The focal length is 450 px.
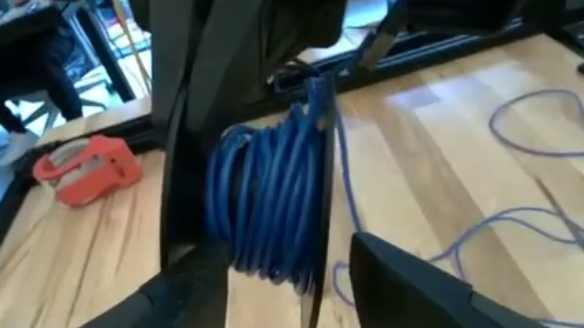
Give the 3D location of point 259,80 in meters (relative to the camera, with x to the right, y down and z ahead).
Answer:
(-0.010, -0.023, 0.126)

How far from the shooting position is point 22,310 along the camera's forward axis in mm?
429

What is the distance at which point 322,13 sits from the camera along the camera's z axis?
0.145 metres

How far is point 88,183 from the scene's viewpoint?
1.736 feet

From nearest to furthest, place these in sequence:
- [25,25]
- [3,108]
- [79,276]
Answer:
[79,276], [25,25], [3,108]

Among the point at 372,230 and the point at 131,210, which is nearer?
the point at 372,230

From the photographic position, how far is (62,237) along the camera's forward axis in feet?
1.666

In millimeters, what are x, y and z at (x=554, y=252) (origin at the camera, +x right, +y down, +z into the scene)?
(191, 66, 350)

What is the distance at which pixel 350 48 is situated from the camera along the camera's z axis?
667mm

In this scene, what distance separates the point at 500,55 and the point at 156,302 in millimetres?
590

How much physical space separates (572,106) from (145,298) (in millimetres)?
502

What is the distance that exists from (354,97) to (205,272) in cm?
52.3

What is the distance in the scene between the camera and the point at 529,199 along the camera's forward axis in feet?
1.292

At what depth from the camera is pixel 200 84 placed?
0.100m

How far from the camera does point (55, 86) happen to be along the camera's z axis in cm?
208.3

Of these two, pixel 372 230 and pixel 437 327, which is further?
pixel 372 230

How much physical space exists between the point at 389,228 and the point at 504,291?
4.06 inches
